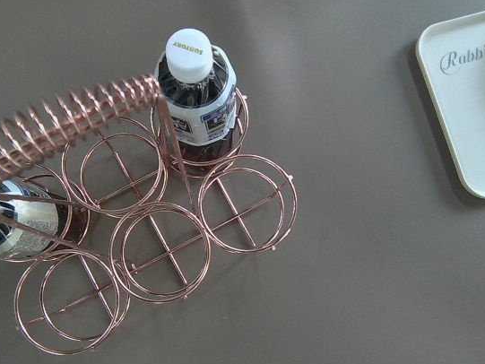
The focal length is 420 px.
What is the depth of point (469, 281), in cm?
48.2
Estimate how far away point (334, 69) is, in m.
0.502
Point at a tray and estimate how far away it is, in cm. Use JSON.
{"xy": [460, 50], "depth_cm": 50.9}
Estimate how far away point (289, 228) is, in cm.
47.3
